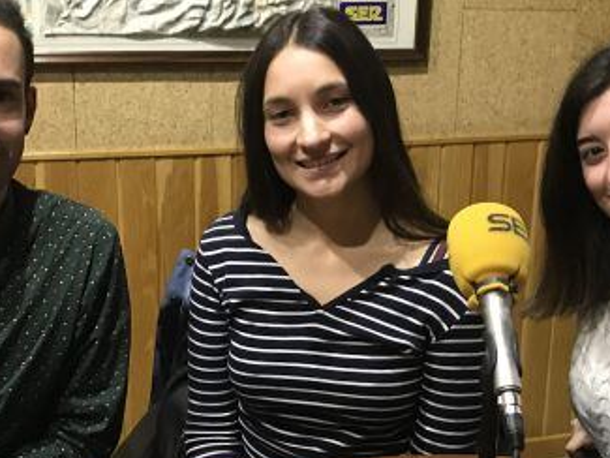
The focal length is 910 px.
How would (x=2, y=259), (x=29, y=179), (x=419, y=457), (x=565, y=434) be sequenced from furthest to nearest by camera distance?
(x=565, y=434)
(x=29, y=179)
(x=2, y=259)
(x=419, y=457)

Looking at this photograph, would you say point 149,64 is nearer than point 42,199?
No

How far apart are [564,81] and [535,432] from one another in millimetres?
1229

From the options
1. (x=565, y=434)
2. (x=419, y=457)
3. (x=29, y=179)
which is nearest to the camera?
(x=419, y=457)

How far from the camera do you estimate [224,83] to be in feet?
8.62

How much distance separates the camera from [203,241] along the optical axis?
5.95 feet

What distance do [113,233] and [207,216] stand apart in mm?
932

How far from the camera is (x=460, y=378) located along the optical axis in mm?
1641

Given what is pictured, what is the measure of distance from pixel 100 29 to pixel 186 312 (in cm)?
100

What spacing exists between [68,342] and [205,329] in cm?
26

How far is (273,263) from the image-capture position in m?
1.72

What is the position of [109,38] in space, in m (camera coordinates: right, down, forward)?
(-0.53, -0.52, 2.50)

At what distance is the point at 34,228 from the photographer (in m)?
1.69

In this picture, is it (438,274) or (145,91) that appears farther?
(145,91)

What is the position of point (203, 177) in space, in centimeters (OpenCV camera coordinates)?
(-30, -15, 266)

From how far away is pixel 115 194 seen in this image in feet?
8.57

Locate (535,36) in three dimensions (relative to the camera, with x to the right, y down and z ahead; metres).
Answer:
(0.71, -0.59, 2.87)

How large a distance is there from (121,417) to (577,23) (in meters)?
1.94

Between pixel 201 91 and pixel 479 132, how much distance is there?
2.93 feet

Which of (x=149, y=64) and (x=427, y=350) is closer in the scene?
(x=427, y=350)

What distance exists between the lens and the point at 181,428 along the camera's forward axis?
5.98 feet

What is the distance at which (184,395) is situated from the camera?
1842 millimetres

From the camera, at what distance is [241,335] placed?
1713 millimetres
